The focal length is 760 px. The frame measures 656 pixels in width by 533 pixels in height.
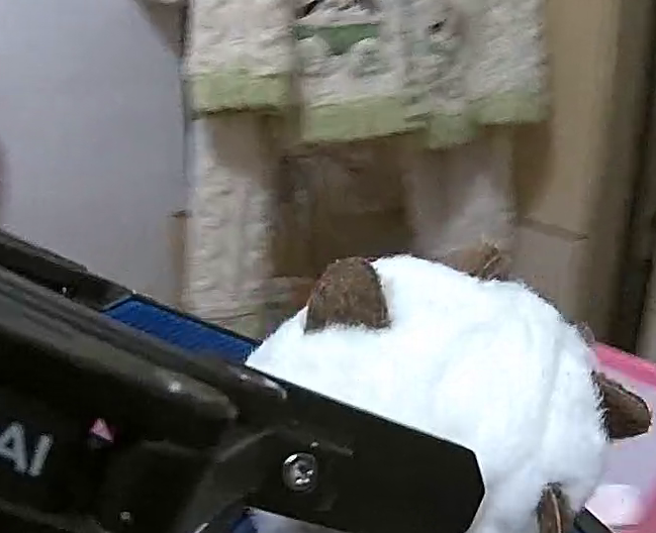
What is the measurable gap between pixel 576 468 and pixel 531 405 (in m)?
0.016

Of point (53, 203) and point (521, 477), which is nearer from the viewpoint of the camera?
point (521, 477)

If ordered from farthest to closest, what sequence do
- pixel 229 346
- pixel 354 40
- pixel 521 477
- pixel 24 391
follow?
1. pixel 354 40
2. pixel 229 346
3. pixel 521 477
4. pixel 24 391

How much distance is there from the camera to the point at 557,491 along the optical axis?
0.437 ft

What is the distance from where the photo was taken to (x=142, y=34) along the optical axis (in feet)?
4.616

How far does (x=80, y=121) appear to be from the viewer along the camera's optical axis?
54.52 inches

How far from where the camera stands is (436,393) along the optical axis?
5.44 inches

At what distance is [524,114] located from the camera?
1064 mm

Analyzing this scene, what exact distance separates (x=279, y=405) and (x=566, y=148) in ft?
3.837

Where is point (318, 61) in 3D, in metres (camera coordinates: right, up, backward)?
(-0.014, 0.257, -0.920)

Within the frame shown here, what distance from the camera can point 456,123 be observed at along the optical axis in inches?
42.14

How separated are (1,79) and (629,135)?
3.597 feet

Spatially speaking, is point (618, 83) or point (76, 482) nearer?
point (76, 482)

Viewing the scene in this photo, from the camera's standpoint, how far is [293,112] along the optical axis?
3.118 ft

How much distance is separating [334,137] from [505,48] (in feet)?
0.984

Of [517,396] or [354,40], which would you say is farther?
[354,40]

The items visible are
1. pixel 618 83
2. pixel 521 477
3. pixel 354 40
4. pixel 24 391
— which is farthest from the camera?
pixel 618 83

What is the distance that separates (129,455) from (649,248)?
110.6 cm

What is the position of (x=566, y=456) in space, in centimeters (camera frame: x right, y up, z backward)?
(4.5, -3.6, -13.6)

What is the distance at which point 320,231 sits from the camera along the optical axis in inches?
60.32

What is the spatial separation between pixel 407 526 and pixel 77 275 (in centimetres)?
9.0

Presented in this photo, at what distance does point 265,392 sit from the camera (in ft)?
0.317

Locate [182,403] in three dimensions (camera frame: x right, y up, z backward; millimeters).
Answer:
(-15, -13, -73)
